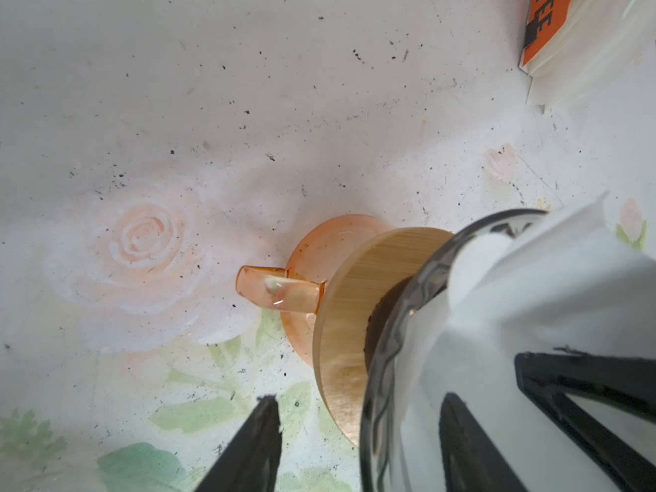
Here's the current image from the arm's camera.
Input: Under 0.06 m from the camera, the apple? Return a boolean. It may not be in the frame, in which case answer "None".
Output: None
